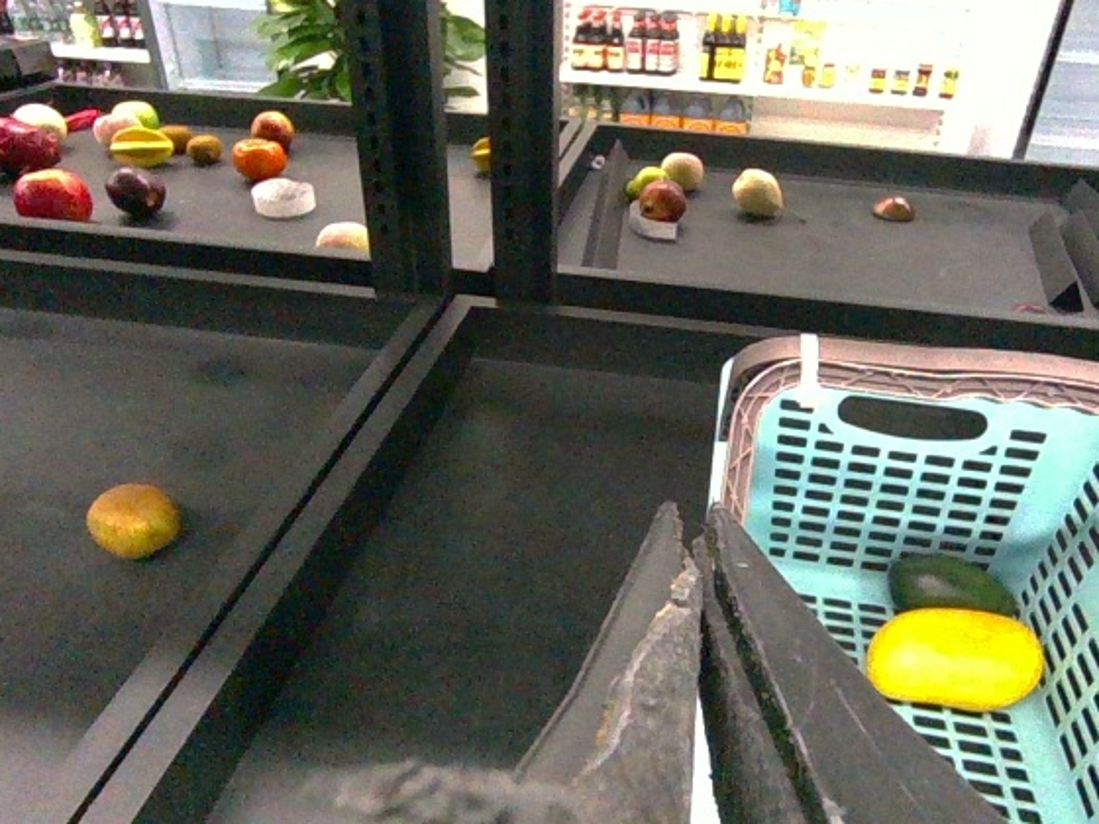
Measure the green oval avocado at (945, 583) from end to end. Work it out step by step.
Real span: about 8.0 cm
Edge pixels: (889, 581), (1003, 587)
Span in pixels = sqrt((1003 - 889)^2 + (587 - 581)^2) = 114 px
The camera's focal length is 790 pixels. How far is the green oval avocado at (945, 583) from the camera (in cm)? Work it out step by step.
Distance from the camera = focal length * real span / span in pixels = 790 * 8.0 / 114 = 55.4 cm
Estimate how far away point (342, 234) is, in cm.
111.3
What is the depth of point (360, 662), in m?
0.56
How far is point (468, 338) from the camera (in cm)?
89.9
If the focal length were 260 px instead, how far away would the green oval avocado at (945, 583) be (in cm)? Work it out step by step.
Distance from the camera = focal length * real span / span in pixels = 260 * 8.0 / 114 = 18.2 cm
